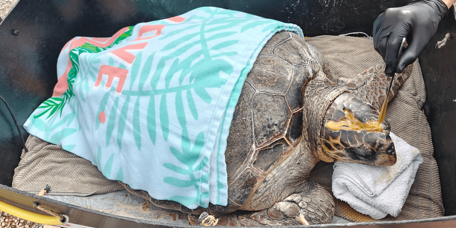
The teal beach towel located at (156, 101) and the white folded towel located at (378, 182) are 0.545 m apart.
The depth of the sea turtle is 0.754 m.
